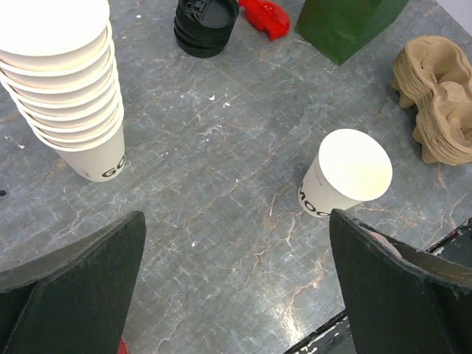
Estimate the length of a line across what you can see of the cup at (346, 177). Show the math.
Real size ≈ 8.1 cm
Edges: (313, 161), (380, 195)
Size in pixels = √((380 − 313)² + (195 − 161)²) = 75 px
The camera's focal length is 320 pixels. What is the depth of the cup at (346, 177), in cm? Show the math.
Distance = focal length × real size / size in pixels = 320 × 8.1 / 75 = 34.6 cm
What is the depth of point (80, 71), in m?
0.23
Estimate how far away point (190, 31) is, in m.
0.48
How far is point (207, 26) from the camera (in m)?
0.47
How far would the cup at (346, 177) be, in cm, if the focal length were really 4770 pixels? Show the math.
Distance = focal length × real size / size in pixels = 4770 × 8.1 / 75 = 515.2 cm
